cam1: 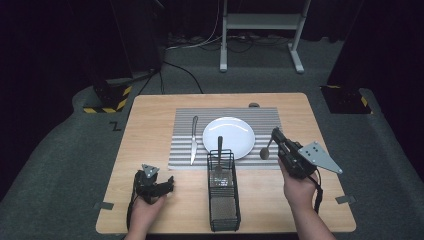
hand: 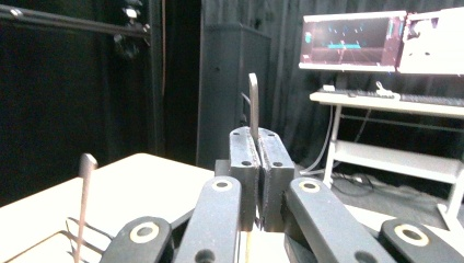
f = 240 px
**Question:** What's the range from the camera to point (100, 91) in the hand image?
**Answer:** 1.32 metres.

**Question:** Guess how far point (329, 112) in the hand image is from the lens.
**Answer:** 1.90 metres.

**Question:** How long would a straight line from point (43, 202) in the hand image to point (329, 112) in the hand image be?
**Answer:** 1.86 metres.

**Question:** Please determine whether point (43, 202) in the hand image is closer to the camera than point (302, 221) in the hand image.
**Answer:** No.

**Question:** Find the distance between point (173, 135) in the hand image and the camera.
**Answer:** 1.65 metres.

